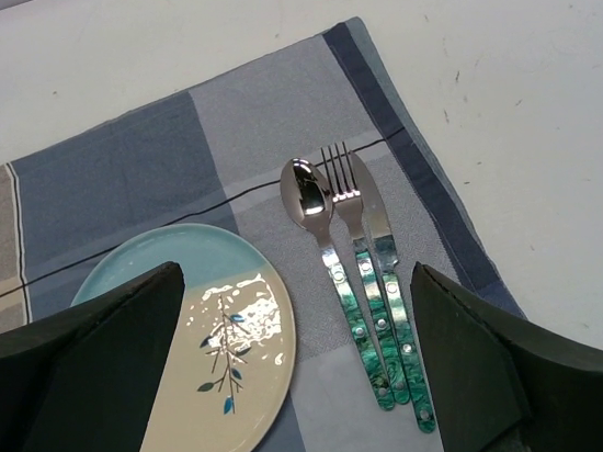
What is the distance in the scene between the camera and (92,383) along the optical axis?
91 mm

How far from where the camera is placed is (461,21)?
1.375ft

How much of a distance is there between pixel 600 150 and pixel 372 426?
28.7cm

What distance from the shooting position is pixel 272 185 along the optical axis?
0.39 meters

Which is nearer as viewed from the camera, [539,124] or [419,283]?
[419,283]

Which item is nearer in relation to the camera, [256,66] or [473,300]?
[473,300]

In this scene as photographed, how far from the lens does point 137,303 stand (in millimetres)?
114

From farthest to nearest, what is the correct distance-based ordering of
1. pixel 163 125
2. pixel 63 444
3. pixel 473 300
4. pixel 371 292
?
pixel 163 125, pixel 371 292, pixel 473 300, pixel 63 444

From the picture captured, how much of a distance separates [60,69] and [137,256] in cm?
27.8

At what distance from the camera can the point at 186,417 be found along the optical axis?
332 millimetres

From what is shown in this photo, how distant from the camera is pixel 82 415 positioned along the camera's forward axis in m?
0.09

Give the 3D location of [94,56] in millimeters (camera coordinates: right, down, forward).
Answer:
(-242, -198, 506)

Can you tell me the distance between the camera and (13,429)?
2.67 inches

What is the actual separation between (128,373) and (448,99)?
36.8cm

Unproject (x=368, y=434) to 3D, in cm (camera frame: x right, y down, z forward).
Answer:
(4.8, 15.0, 30.5)

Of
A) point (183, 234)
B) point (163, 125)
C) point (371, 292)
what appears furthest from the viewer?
point (163, 125)

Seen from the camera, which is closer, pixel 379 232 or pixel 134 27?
pixel 379 232

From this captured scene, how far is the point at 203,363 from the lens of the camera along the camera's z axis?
1.129ft

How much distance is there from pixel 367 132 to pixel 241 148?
0.12 meters

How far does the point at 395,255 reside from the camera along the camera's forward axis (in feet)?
1.13

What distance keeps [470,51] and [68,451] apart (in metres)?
0.44

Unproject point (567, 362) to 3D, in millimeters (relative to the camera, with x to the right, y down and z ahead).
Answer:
(43, 22, 67)

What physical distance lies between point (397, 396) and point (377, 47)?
0.33 meters
